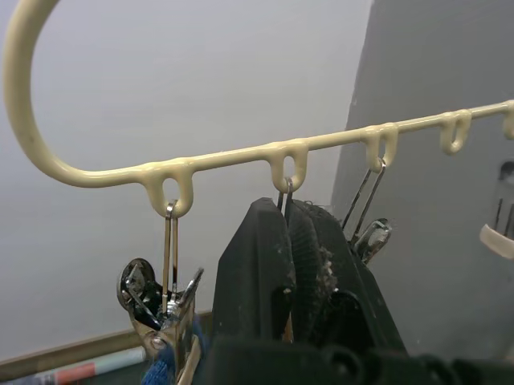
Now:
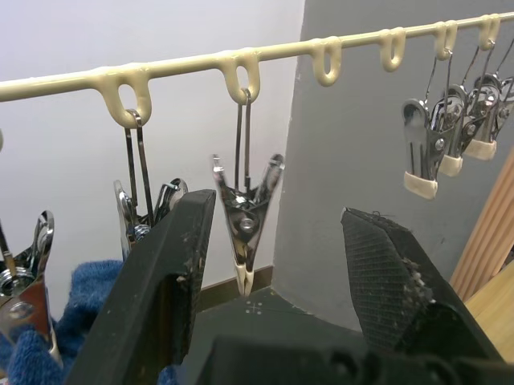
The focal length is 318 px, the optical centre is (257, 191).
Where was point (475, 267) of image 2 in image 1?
out of view
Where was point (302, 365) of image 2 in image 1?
on the gripper
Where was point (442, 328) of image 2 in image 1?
on the gripper
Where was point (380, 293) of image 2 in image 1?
on the gripper
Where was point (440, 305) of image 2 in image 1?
on the gripper
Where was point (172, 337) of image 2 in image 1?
on the gripper
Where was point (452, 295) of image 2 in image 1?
on the gripper
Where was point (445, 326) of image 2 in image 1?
on the gripper
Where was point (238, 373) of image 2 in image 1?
on the gripper
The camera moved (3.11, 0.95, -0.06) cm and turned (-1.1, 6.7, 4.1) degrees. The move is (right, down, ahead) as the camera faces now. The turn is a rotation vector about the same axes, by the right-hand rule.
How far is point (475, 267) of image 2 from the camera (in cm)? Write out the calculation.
Same point in image 1: out of view, so can't triangulate
Estimated depth ~ 47.3 cm
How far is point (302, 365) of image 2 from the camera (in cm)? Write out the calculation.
Same point in image 1: it moves with the camera, so can't triangulate
Estimated depth ~ 4.6 cm
